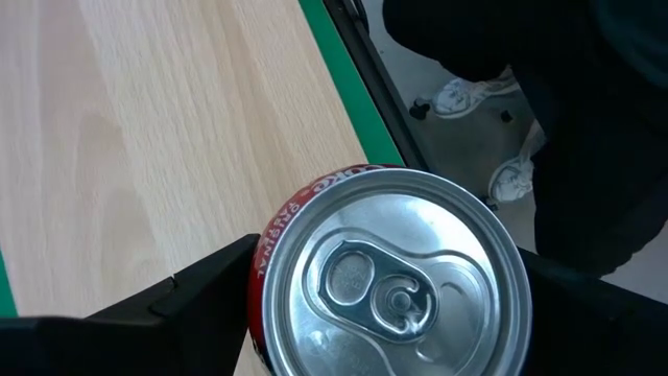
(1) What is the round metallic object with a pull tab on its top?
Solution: A beverage can
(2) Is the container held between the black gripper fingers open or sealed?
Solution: The container is sealed, with its top unopened.
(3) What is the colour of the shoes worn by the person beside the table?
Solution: White
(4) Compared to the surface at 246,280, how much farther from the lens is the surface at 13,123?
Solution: Approximately 8 centimeters.
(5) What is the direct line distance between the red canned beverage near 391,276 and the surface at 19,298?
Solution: Approximately 18 centimeters.
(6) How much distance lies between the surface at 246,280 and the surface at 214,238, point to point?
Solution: Approximately 9 centimeters.
